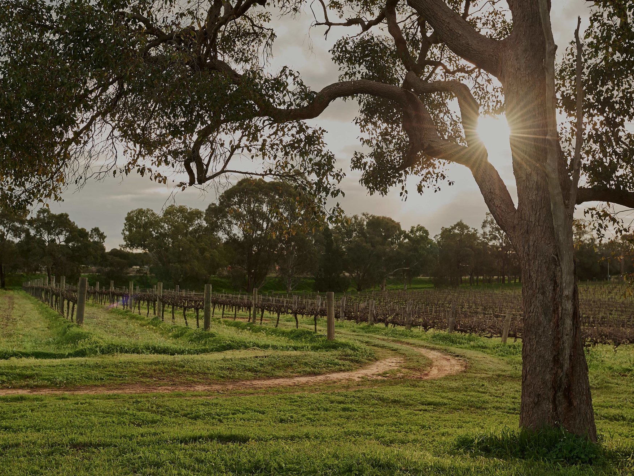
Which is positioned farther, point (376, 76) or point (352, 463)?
point (376, 76)

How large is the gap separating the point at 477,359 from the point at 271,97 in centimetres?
1188

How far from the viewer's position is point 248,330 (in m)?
23.8

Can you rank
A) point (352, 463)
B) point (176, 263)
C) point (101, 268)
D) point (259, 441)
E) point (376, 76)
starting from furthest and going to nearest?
point (101, 268) → point (176, 263) → point (376, 76) → point (259, 441) → point (352, 463)

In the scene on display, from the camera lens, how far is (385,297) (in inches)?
2111

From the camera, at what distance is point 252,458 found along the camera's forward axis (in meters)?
5.10

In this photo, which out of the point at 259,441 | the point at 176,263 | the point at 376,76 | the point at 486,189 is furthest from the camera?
the point at 176,263

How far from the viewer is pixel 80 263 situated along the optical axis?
74.5 metres

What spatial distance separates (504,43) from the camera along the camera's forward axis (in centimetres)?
690

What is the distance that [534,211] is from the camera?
6276 millimetres

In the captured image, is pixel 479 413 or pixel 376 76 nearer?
pixel 479 413

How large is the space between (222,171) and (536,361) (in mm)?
5045

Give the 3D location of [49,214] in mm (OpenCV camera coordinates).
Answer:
(-37536, -3296, 74859)

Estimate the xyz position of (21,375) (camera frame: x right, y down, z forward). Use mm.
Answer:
(-5543, 2581, 9999)

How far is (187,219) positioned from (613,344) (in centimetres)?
5137

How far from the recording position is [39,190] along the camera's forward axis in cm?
848

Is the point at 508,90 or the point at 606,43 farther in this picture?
the point at 606,43

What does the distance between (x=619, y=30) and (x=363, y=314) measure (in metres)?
25.9

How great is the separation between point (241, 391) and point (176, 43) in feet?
20.4

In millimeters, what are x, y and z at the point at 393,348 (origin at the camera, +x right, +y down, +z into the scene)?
(2646, 3838, 18659)

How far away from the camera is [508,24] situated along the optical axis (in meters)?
11.2

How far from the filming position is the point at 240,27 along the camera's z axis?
34.7 feet

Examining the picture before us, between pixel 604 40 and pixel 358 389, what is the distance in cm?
731
